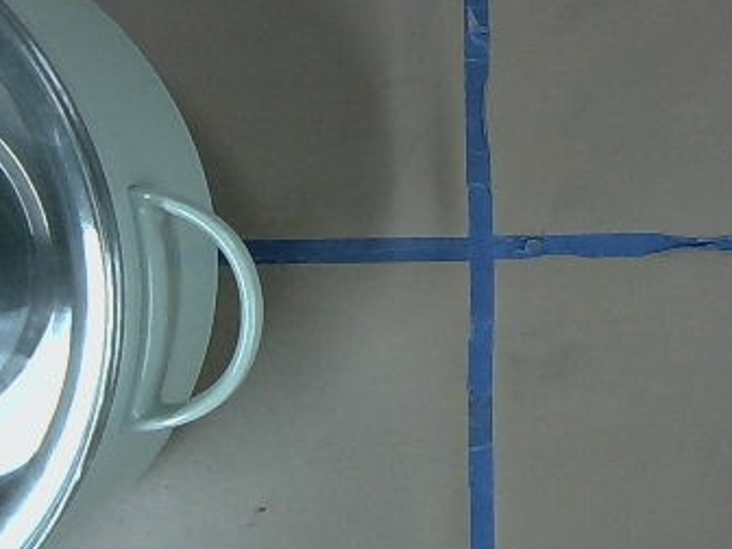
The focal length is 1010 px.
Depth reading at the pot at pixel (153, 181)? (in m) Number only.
0.321
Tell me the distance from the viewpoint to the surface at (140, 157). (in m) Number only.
0.319
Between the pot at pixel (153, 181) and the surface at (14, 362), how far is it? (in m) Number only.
0.105
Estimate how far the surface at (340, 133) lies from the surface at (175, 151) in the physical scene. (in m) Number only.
0.079
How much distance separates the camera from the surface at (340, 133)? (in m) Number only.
0.411
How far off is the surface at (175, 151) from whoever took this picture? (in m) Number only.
0.356
